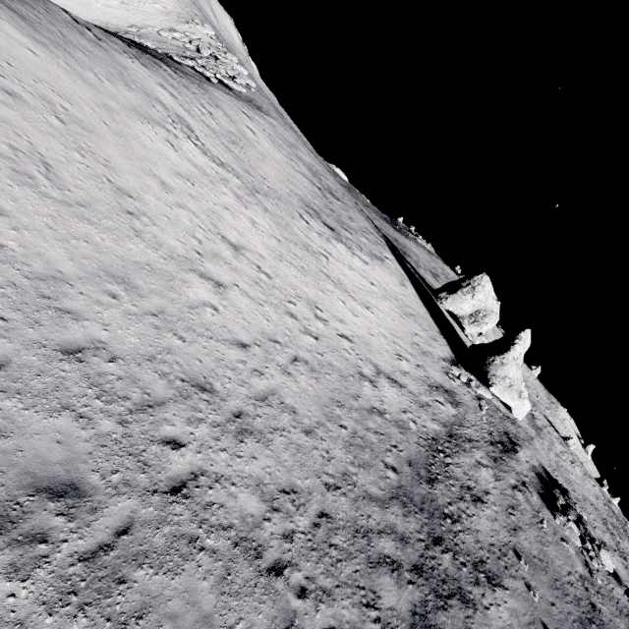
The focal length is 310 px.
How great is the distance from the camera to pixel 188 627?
19.8ft

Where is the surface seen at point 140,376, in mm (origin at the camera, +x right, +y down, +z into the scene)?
(-4641, 1660, 8367)

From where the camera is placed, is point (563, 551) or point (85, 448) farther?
point (563, 551)

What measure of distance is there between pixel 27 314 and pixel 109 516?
4.82m

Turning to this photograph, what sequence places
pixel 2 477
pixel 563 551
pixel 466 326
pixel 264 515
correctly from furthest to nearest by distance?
pixel 466 326 → pixel 563 551 → pixel 264 515 → pixel 2 477

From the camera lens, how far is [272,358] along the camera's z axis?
42.1 feet

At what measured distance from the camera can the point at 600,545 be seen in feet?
64.2

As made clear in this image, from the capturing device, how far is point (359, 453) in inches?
512

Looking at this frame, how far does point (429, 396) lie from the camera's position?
66.8ft

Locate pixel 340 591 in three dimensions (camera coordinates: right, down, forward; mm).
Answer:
(725, 7697, 8750)

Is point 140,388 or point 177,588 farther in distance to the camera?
point 140,388

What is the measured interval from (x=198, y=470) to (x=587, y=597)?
21.7 meters

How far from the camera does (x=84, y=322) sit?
26.5ft

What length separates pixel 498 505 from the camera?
1719 cm

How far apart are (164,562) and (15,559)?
250 cm

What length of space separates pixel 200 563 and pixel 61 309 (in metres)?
6.82

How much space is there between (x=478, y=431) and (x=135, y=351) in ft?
71.3

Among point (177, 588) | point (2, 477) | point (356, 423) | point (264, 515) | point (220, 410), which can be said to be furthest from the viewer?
point (356, 423)

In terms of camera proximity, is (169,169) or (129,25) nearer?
(169,169)

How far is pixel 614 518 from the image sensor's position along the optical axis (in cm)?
3003

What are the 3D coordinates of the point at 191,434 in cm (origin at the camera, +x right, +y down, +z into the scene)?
(-334, 326, 852)

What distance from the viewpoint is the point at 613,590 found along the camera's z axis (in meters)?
18.0

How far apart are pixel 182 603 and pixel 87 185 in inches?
471
